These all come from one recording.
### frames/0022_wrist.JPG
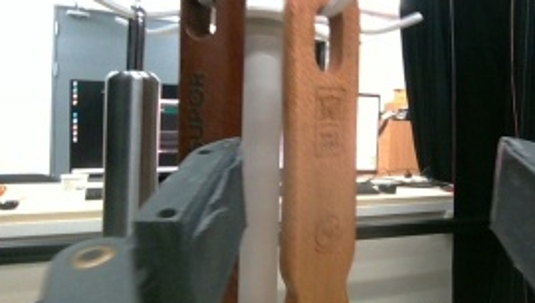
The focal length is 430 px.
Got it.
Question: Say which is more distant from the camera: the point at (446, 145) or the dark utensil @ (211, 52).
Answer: The point at (446, 145)

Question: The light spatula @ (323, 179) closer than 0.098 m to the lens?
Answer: No

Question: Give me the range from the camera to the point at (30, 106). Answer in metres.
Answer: 3.88 m

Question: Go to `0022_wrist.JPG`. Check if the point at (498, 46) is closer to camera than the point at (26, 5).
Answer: Yes

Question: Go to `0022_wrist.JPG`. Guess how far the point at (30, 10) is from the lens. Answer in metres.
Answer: 3.84 m

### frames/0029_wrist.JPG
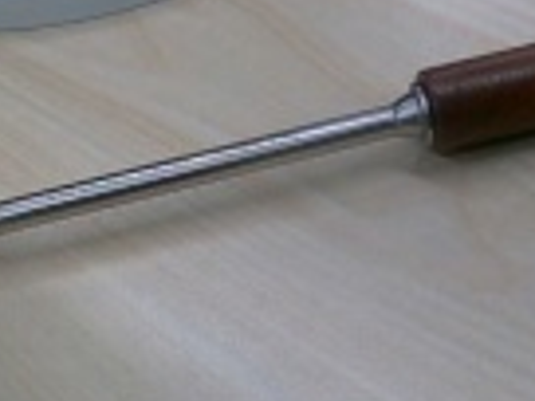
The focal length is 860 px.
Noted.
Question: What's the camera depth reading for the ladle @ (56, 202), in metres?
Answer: 0.18 m

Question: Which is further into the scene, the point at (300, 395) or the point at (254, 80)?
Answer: The point at (254, 80)

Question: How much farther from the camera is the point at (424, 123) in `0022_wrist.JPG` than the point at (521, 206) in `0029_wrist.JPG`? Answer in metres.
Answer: 1.89 m

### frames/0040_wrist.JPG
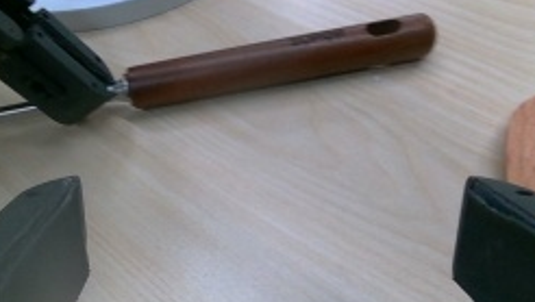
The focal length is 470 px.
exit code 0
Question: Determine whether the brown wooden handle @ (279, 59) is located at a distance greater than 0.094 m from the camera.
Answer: Yes

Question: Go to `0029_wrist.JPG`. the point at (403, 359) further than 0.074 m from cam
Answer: Yes

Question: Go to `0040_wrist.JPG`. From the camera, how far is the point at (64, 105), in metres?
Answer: 0.18 m

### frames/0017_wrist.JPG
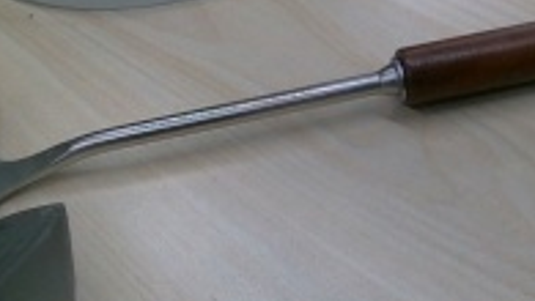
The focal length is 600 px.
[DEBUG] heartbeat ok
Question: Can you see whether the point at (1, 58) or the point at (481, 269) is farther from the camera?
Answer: The point at (1, 58)

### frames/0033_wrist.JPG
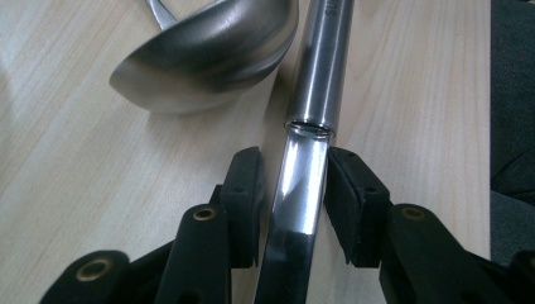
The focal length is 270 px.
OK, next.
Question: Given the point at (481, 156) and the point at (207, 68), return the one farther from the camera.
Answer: The point at (481, 156)

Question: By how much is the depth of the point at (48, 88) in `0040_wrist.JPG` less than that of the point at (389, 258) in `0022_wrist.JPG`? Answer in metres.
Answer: 1.53 m

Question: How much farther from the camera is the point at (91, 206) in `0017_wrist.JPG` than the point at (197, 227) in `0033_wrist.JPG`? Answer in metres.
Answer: 0.11 m

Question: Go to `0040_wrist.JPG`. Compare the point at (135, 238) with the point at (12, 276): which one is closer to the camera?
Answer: The point at (12, 276)

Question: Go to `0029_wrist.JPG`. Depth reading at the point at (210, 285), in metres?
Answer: 0.17 m

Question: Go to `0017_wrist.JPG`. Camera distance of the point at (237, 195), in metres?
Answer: 0.17 m

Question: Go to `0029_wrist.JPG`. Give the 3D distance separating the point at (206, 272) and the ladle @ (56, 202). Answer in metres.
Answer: 0.04 m

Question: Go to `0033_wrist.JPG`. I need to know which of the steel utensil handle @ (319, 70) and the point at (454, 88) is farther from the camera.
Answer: The point at (454, 88)

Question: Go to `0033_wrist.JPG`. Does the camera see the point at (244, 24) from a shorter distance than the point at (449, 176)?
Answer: Yes

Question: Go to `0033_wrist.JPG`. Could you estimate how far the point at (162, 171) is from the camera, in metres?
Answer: 0.11 m

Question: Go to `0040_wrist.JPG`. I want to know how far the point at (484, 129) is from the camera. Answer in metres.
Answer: 0.18 m

